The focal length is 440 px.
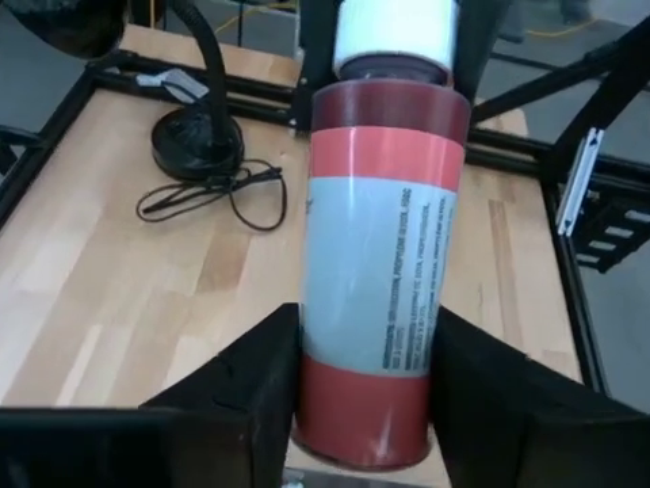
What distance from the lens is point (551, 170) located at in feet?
2.325

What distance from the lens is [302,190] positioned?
2.039ft

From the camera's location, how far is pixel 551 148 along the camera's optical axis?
69.6 centimetres

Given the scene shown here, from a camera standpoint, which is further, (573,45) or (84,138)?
(573,45)

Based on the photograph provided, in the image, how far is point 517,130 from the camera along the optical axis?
0.779 metres

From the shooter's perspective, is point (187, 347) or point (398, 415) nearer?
point (398, 415)

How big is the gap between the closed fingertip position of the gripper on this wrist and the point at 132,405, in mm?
399

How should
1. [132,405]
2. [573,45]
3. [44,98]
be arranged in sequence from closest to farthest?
[132,405]
[44,98]
[573,45]

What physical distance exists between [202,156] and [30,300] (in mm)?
264

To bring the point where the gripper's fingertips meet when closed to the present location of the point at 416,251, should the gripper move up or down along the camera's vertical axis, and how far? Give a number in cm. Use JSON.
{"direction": "up", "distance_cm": 1.9}

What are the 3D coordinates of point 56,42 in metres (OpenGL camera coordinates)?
(-0.274, 0.205, -0.439)

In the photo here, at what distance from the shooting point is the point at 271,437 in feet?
0.247

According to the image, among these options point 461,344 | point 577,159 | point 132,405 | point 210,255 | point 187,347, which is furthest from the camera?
point 577,159

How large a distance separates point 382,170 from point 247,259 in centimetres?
47.2

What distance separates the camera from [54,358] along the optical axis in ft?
1.435

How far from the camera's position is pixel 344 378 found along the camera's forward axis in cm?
8.8

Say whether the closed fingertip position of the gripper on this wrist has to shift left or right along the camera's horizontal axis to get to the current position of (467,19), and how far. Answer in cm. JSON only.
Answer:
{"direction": "right", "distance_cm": 2.3}

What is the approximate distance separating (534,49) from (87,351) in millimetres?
2950

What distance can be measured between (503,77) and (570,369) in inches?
86.91

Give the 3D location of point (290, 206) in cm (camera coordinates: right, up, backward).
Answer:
(-4.8, 5.1, -60.2)

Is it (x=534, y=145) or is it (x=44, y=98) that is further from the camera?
(x=44, y=98)

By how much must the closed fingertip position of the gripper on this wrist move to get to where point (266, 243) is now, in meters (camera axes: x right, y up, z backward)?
(-0.084, 0.021, -0.452)

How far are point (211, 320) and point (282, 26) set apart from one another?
1.974 meters

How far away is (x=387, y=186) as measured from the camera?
0.278 ft

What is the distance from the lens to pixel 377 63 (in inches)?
3.58

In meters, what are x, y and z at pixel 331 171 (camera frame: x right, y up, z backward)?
(0.001, 0.015, -0.089)

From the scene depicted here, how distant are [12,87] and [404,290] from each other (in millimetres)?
2235
